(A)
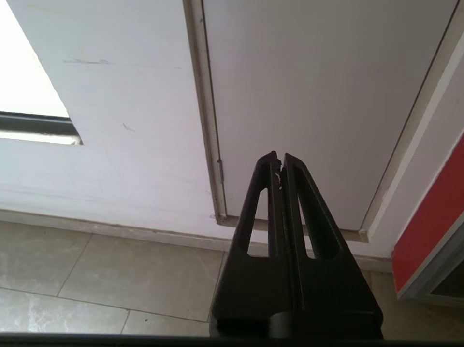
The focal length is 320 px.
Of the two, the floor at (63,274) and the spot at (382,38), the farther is the floor at (63,274).
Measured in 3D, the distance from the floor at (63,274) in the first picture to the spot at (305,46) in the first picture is 120.0cm.
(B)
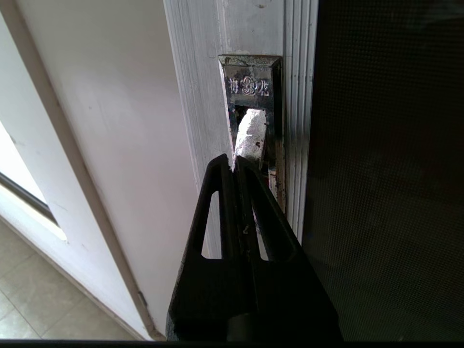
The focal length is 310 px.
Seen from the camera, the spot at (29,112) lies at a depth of 76.0cm.
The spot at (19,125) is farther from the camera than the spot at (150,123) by 33.7cm.
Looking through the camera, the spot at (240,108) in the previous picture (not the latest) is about 82.3cm away.
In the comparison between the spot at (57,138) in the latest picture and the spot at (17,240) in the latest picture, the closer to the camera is the spot at (57,138) in the latest picture.
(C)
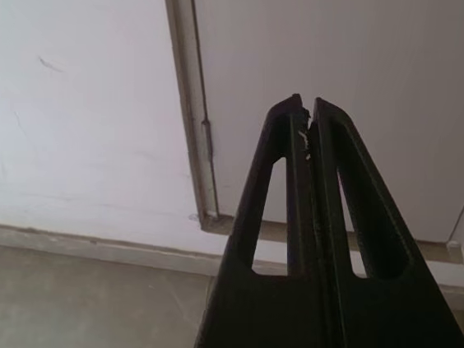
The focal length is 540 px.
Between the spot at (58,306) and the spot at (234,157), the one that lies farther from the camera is the spot at (58,306).
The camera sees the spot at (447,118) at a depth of 83.2cm.
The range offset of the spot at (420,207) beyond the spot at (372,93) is 19.0cm.
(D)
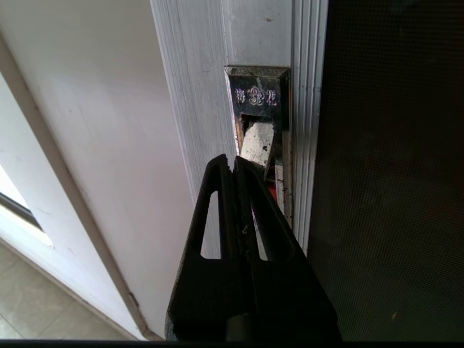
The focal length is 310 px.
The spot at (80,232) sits 92.0cm from the camera.
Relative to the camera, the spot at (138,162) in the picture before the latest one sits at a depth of 102.5cm.
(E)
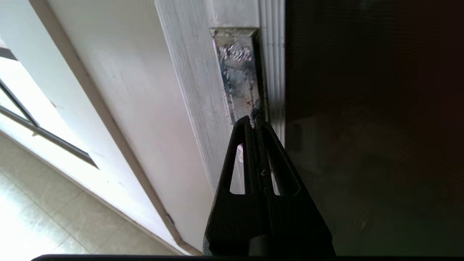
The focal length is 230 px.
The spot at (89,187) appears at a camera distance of 175.4cm.
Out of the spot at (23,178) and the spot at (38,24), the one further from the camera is the spot at (23,178).
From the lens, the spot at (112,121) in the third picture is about 95.4cm away.
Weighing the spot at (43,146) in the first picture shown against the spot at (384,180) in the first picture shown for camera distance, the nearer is the spot at (384,180) in the first picture shown.
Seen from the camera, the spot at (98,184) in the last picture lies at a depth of 150.2cm.
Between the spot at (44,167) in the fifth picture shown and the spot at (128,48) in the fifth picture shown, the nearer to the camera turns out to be the spot at (128,48) in the fifth picture shown.
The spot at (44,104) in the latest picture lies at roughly 131.9cm from the camera.
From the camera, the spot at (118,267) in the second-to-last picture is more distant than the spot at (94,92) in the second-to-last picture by 49.7cm.
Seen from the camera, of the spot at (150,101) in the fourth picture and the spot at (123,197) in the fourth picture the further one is the spot at (123,197) in the fourth picture.
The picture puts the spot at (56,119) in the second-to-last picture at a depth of 66.2cm.
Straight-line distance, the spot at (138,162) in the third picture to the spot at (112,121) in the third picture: 10.6cm.
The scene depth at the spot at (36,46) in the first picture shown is 78.3cm.
